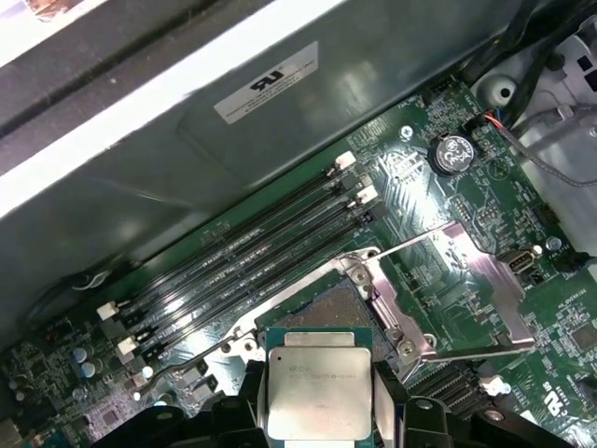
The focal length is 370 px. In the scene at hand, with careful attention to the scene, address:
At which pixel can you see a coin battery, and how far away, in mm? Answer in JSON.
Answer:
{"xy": [451, 150], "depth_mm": 197}

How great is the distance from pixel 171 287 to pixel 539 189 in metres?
0.219

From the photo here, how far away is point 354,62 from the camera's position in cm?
11.6

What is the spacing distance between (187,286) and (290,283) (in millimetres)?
56

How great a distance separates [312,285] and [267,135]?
0.094m

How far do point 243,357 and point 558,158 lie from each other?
8.47 inches

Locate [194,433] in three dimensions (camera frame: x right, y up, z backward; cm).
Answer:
(-2.9, -5.6, -10.0)

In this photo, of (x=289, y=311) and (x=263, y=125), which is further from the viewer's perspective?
(x=289, y=311)

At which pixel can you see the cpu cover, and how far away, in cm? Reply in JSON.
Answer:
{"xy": [493, 280], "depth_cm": 14.7}

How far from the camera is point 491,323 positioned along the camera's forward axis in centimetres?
20.0

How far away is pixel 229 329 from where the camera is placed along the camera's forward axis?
20.0 cm

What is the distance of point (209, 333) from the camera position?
0.201 metres

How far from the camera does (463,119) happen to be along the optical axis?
204mm

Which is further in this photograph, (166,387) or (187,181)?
(166,387)

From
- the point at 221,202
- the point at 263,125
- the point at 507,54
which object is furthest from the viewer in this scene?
the point at 507,54

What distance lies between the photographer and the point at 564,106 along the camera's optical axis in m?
0.215

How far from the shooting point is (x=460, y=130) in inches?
8.01

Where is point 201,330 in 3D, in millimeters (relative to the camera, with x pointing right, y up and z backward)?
(-53, -56, -201)

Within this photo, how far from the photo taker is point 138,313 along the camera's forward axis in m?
0.198
